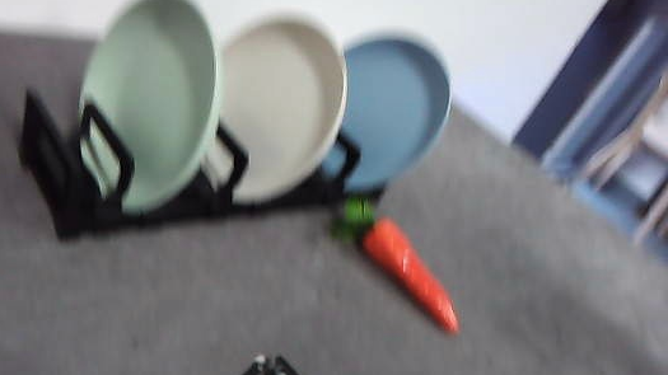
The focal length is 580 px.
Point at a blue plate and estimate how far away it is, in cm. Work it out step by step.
Location: (396, 107)
Endpoints: (396, 36), (396, 176)
Size in the image = 176 - 36 = 140 px
Actual size: about 17.2 cm
Distance = focal length * actual size / size in the image = 580 * 17.2 / 140 = 71.3 cm
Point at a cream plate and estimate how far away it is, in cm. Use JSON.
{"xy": [285, 101], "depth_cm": 60.0}
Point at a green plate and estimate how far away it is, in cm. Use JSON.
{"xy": [152, 95], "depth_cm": 54.7}
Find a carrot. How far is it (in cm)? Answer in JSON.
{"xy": [409, 271], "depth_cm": 59.2}
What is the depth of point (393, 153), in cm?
66.9
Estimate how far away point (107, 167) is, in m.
0.559
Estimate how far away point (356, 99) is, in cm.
70.4
